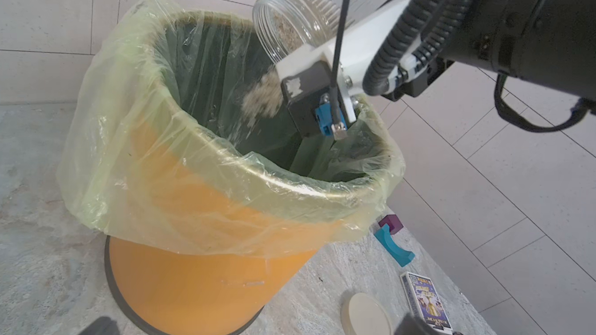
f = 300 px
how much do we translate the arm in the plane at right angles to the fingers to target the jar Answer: right: 0.024 m and up: 0.077 m
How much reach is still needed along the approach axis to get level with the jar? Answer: 0.166 m
